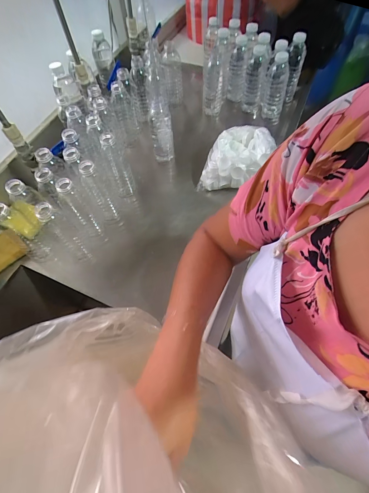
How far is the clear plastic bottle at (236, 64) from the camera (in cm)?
80.5
